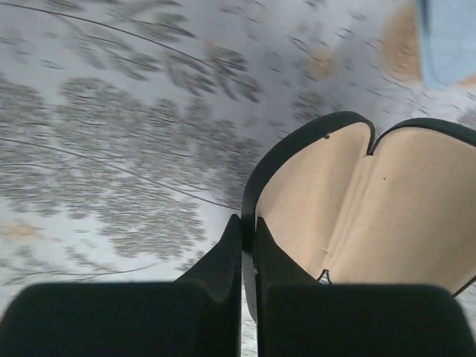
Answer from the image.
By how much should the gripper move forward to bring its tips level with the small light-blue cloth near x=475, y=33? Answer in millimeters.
82 millimeters
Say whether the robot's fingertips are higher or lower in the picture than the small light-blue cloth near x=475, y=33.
lower
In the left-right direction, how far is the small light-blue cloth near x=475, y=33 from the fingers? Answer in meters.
0.116 meters to the right
